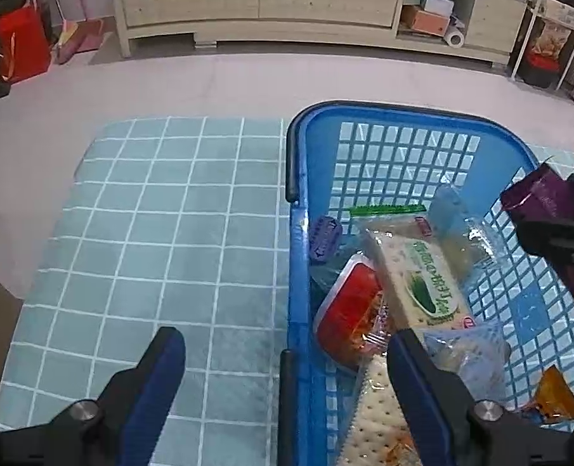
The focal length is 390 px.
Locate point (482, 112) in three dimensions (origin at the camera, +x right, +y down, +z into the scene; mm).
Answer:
(732, -449, 1278)

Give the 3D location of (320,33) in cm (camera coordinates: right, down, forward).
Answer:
(13.5, -79.1, 140.3)

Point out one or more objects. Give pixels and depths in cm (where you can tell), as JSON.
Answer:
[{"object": "clear cracker pack", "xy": [373, 430]}, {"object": "blue plastic basket", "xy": [404, 135], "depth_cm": 26.6}, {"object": "red packet", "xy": [351, 307], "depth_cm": 25.6}, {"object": "teal checked tablecloth", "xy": [176, 212], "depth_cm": 35.5}, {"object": "orange packet", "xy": [557, 399], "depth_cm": 16.5}]

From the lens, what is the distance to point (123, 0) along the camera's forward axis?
1218 mm

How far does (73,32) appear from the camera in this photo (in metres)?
1.460

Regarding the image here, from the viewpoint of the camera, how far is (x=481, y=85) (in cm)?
139.5

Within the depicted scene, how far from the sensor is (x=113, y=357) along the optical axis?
0.869ft

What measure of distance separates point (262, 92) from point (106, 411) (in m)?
1.283

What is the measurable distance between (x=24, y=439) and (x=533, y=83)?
1981 millimetres

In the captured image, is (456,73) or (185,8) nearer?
(185,8)

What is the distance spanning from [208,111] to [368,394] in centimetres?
111.9

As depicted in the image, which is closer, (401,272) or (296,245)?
(296,245)

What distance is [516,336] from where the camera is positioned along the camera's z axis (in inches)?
9.14

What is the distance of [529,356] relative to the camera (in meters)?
0.208

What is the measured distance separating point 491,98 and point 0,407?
1685 mm

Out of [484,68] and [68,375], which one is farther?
[484,68]

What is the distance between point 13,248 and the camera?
85.0 cm

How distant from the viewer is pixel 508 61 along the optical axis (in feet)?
4.844
